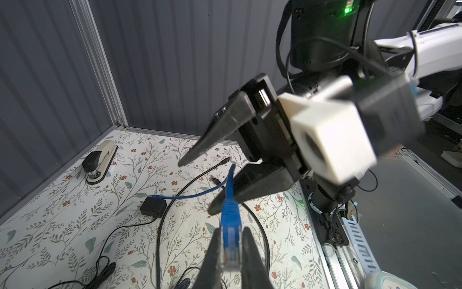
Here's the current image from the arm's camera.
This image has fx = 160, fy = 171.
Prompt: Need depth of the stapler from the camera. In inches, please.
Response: 17.7

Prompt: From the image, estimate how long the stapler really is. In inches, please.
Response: 5.4

